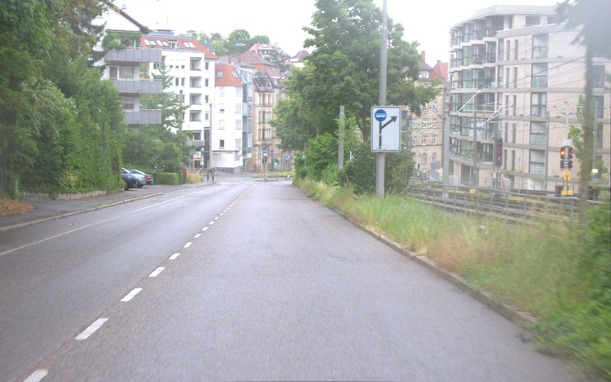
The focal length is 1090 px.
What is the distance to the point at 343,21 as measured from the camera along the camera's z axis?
134 ft

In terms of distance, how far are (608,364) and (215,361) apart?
3.06 meters

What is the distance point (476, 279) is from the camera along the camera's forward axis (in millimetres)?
14509

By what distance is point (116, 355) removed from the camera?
8832 mm

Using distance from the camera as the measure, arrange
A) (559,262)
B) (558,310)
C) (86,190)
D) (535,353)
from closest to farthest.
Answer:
(535,353) < (558,310) < (559,262) < (86,190)

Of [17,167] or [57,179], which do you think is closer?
[17,167]

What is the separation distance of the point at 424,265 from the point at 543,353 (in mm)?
8906

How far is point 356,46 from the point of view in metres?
40.6

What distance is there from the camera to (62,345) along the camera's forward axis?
940 centimetres

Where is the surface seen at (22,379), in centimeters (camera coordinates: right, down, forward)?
(-202, 138, 785)

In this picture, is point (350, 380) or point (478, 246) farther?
point (478, 246)

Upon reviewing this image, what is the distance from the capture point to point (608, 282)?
11.9 metres

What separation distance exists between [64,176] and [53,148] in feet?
4.70

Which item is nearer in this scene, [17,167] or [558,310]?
[558,310]

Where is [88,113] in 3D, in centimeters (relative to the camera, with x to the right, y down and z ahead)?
(-965, -330, 4907)

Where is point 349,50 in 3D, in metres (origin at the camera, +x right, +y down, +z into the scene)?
(1.72, -5.07, 40.61)

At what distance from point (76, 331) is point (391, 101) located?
2657cm

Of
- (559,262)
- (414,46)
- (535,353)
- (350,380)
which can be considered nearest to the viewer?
(350,380)

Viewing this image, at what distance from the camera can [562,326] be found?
10019mm

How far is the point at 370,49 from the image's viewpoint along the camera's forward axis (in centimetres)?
4045

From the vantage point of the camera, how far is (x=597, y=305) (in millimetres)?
9941

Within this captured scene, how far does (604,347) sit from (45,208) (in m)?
30.9

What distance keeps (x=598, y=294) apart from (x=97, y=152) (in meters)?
41.6
